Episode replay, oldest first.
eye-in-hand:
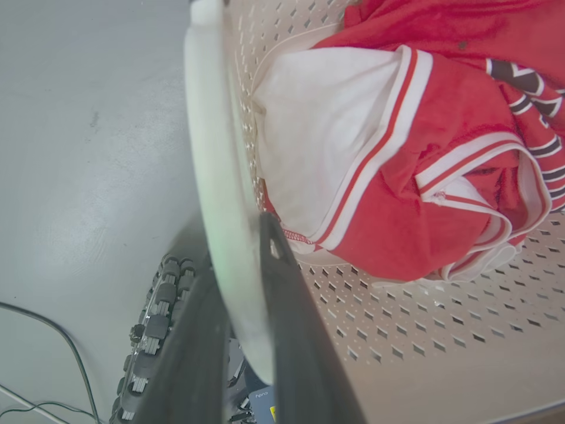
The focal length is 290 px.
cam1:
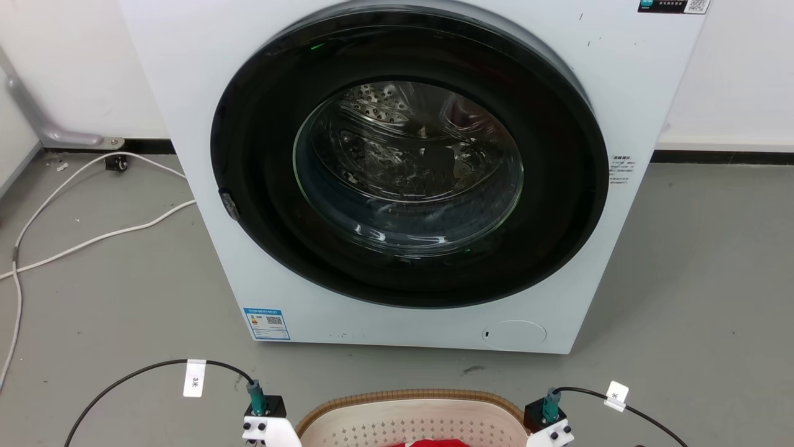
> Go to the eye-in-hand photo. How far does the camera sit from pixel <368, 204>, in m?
0.227
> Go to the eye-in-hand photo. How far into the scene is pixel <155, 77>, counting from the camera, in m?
0.317
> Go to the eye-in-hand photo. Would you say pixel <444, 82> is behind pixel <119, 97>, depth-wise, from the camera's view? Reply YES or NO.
NO.
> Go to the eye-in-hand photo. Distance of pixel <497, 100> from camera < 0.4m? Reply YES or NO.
YES.
